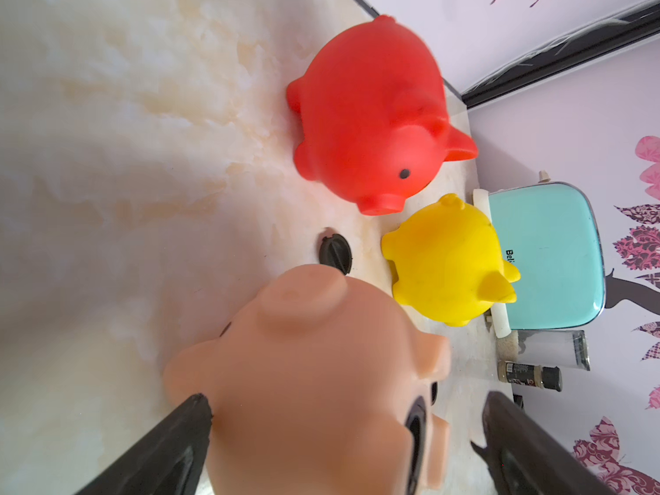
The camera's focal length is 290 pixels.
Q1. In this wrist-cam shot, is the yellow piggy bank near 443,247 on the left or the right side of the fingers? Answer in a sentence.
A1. Horizontally, the yellow piggy bank near 443,247 is offset from the gripper to the right.

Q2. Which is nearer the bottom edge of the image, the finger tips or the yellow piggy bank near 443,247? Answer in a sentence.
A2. The finger tips are nearer the bottom of the image than the yellow piggy bank near 443,247.

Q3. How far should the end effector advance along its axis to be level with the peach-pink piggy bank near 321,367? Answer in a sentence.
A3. The along-axis distance from the fingertips to the peach-pink piggy bank near 321,367 works out to 0.3 inches.

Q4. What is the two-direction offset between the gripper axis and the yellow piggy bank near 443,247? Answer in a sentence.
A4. It's 3.6 inches to the right and 1.3 inches down in the gripper's frame.

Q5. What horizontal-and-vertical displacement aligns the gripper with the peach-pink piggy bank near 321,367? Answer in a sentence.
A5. The end effector points straight at the peach-pink piggy bank near 321,367 after shifting 0.3 inches to the left and 0.4 inches up.

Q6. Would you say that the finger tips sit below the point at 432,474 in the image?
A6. No.

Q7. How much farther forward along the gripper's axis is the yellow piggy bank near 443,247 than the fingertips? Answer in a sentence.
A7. The gripper's remaining advance to be level with the yellow piggy bank near 443,247 is 6.8 inches.

